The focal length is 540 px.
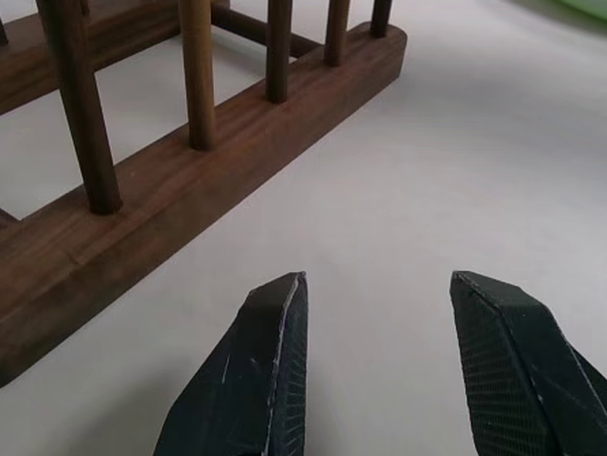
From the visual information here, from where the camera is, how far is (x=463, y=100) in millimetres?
243

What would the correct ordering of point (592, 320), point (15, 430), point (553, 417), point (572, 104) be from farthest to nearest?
1. point (572, 104)
2. point (592, 320)
3. point (15, 430)
4. point (553, 417)

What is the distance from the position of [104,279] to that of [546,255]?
0.135 metres

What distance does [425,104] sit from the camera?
0.779 ft

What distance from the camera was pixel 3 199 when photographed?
0.580 ft

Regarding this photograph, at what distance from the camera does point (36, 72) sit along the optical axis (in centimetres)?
21.6

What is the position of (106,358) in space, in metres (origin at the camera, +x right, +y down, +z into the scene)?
(-0.048, 0.032, 0.134)

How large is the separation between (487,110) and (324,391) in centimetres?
16.2

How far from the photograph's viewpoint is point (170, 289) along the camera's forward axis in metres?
0.151

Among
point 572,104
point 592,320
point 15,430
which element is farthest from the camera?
point 572,104

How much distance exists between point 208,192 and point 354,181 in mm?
55

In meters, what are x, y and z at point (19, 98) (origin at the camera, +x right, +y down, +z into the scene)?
(-0.110, -0.050, 0.214)

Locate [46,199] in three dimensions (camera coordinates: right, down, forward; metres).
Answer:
(-0.084, -0.009, 0.179)

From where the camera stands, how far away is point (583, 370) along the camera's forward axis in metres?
0.067

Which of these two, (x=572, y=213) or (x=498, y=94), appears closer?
(x=572, y=213)

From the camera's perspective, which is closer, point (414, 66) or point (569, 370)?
point (569, 370)

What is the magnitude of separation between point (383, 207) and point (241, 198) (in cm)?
4.8

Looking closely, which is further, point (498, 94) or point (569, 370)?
point (498, 94)

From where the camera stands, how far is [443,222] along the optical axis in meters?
0.181

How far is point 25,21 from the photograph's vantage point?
0.227m

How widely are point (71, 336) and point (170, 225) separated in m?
0.040

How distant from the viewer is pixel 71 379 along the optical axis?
0.422 ft

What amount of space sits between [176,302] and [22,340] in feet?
0.124
